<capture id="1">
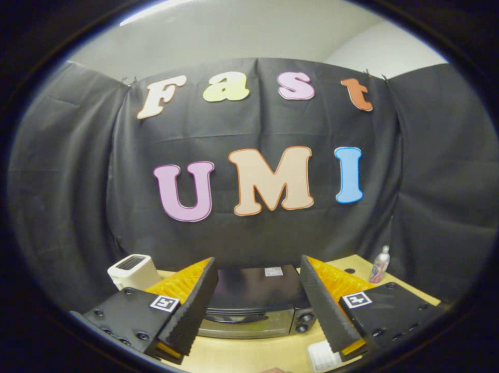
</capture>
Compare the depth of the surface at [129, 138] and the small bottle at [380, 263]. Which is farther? surface at [129, 138]
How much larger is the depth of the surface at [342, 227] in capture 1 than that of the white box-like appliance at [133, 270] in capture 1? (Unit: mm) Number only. 297
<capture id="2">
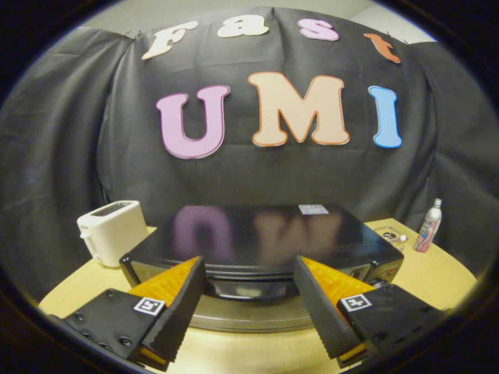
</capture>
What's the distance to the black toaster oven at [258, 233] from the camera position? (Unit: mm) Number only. 226
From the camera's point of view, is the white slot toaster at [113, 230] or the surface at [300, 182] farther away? surface at [300, 182]
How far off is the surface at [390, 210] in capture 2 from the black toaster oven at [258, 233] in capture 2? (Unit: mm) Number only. 739
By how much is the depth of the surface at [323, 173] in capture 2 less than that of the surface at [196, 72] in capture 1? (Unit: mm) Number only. 98
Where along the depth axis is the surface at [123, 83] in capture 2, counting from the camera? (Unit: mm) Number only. 549
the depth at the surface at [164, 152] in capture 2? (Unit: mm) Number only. 631
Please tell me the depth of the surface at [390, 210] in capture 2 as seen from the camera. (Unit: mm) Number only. 624
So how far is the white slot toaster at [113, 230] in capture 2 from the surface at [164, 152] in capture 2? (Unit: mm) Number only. 390
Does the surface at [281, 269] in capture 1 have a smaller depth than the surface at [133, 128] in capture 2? Yes.
